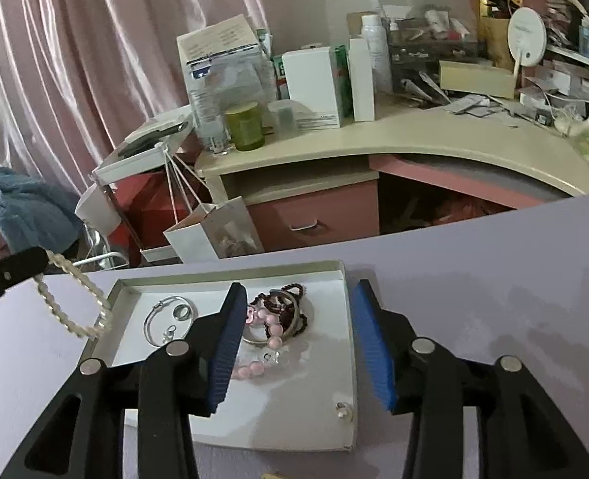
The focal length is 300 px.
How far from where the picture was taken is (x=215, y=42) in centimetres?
61.9

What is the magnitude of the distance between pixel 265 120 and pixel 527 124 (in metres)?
0.619

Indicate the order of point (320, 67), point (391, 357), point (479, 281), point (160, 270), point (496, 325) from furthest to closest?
point (320, 67) > point (160, 270) > point (479, 281) > point (496, 325) > point (391, 357)

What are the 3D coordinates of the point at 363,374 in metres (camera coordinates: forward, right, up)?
(0.238, 0.058, -0.116)

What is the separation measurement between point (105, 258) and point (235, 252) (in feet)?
1.464

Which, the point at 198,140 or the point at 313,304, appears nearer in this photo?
the point at 313,304

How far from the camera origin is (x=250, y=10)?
697 millimetres

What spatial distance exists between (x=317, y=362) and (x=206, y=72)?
2.226 ft

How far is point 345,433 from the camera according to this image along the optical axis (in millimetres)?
202

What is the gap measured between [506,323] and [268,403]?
0.750 feet

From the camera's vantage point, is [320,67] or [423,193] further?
[423,193]

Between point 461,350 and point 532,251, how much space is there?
16.0 centimetres

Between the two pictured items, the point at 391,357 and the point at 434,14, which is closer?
the point at 391,357

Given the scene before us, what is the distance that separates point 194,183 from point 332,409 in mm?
557

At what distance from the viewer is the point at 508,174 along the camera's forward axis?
0.484 m

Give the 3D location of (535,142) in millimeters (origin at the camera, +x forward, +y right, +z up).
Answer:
(457, 499, 187)

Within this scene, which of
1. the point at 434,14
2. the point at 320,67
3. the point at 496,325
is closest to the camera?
the point at 496,325

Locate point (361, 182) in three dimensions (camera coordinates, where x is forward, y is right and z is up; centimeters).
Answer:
(67.4, 15.4, 13.0)

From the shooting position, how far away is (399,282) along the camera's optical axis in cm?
30.1

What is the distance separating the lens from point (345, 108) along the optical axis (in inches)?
26.36

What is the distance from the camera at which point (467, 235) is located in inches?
12.64

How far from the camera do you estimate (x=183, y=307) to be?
33.3 centimetres

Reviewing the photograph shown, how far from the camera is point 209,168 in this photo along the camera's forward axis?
0.622m
